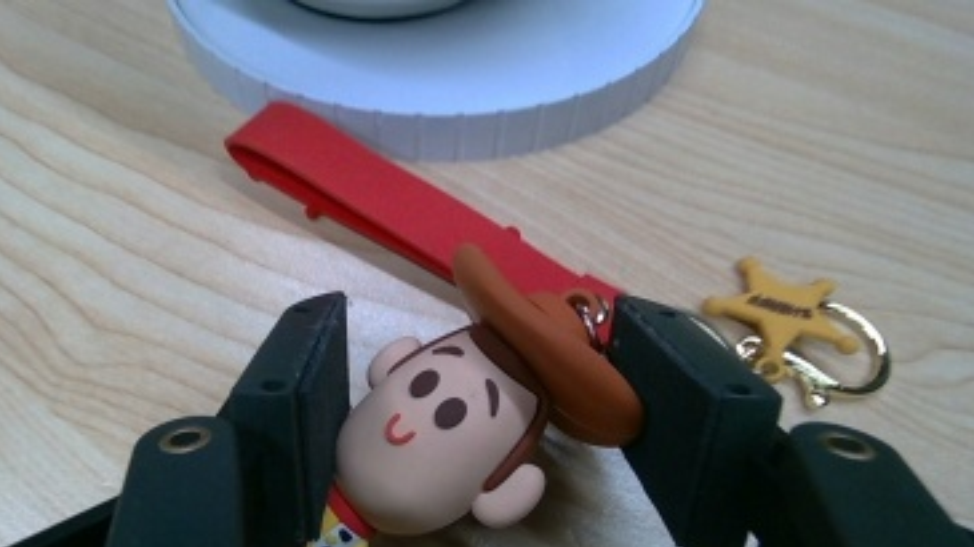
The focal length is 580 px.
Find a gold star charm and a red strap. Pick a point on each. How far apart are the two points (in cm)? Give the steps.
Gold star charm: at (775, 308), depth ≈ 12.4 cm
Red strap: at (292, 153), depth ≈ 13.6 cm
Gap in the image plane ≈ 11.3 cm
Depth gap = 13.6 − 12.4 = 1.2 cm
Distance = √(gap in the image plane² + depth gap²) = √(11.3² + 1.2²) = 11.4 cm
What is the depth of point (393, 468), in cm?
7.3
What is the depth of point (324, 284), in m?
0.133
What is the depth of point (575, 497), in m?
0.110
